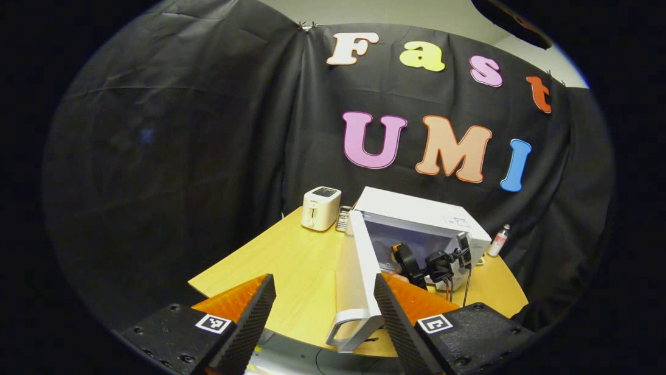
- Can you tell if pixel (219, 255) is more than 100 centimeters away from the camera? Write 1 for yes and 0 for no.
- 0
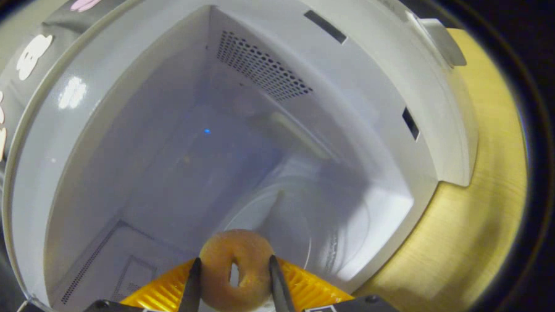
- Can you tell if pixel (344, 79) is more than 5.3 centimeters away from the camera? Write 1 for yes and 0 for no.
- 1
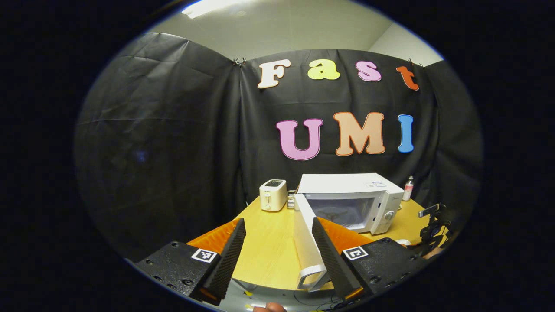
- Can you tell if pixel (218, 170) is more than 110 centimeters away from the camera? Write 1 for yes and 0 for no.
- 0
